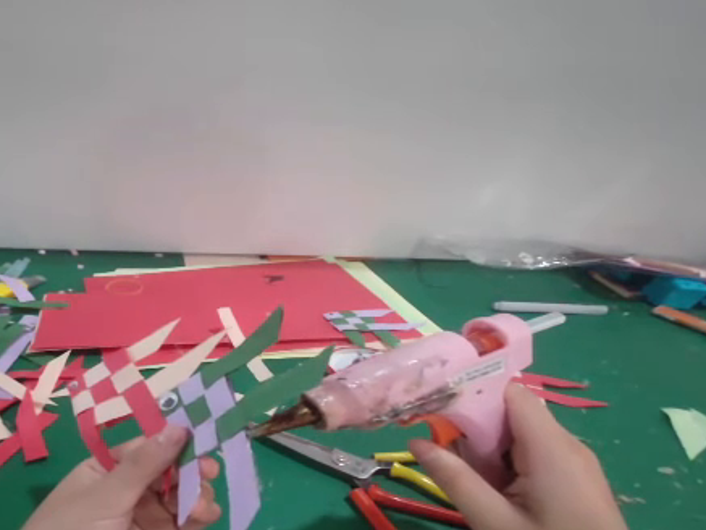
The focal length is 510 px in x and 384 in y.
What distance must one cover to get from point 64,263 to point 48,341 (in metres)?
0.20

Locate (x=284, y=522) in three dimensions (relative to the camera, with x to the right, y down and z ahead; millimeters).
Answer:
(-36, 195, 264)

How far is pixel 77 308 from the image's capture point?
457 mm

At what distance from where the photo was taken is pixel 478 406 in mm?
210

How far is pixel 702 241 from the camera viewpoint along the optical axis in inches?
29.86

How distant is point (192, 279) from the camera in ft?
1.84

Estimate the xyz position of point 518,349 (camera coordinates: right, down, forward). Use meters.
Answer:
(0.064, 0.045, 0.219)

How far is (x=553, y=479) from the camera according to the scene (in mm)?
201

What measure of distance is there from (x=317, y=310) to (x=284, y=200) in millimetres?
216

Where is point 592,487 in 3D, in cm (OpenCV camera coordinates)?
(9.0, 11.2, 20.3)

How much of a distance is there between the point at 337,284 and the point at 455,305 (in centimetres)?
13.0

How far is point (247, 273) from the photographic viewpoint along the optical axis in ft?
1.95

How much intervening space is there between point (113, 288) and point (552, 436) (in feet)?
1.47

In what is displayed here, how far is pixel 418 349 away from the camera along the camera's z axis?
0.20m

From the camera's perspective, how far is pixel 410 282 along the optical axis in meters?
0.64

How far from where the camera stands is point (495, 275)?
0.69 m

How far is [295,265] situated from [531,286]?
0.900 feet
